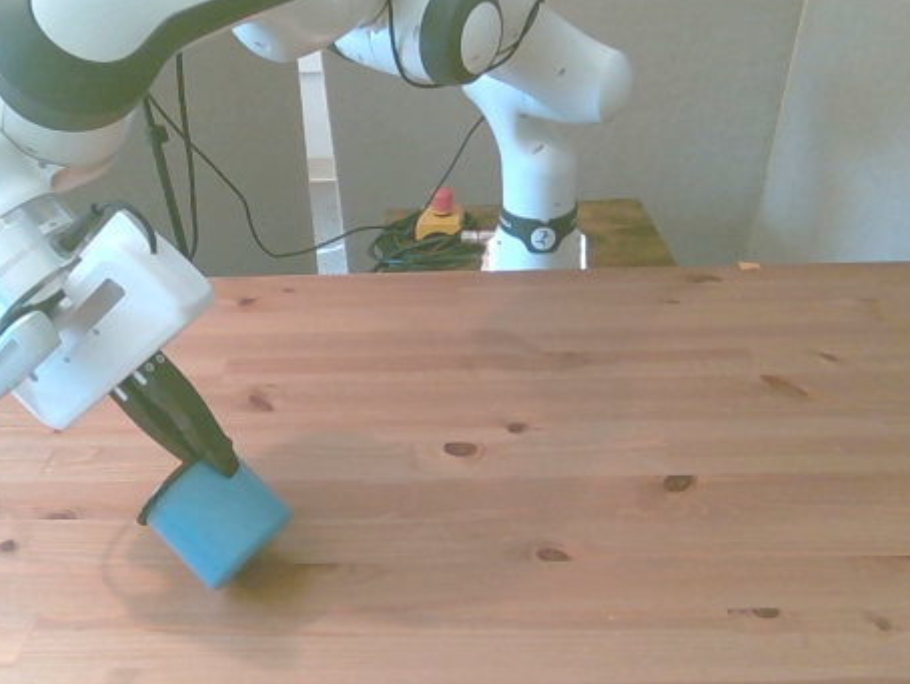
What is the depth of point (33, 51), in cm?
44.3
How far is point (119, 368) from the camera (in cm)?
52.2
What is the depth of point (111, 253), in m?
0.471
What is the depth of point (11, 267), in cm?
48.5
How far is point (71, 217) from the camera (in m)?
0.518
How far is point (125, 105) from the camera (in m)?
0.479
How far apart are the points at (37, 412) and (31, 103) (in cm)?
23.3
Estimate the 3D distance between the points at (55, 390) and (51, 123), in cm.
19.0
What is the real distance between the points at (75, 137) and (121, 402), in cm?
18.2
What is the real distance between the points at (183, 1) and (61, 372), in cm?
26.6
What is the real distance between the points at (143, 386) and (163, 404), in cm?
1.8
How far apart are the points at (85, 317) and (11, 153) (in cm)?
11.8
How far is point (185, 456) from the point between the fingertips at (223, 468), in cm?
2.8
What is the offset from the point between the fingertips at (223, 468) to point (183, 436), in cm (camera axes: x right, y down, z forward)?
-2.3, -2.6, -2.0
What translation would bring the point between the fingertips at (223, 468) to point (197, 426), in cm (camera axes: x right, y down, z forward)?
-1.3, -3.3, -2.0
